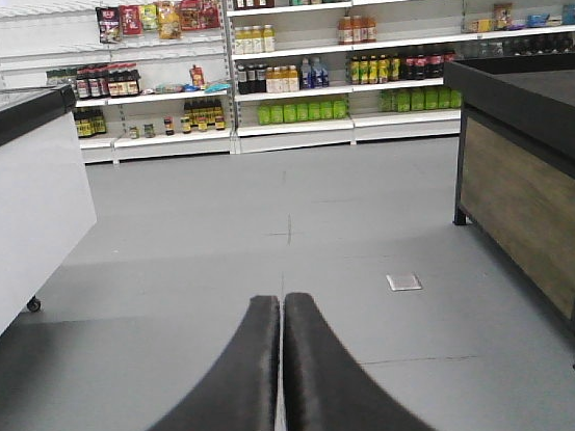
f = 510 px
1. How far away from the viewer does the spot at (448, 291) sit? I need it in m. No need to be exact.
1.9 m
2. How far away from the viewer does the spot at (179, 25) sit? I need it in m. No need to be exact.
3.9 m
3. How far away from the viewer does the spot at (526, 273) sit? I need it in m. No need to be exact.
1.8 m
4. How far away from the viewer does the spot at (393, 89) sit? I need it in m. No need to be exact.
4.0 m
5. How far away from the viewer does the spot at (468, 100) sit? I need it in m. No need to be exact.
2.0 m
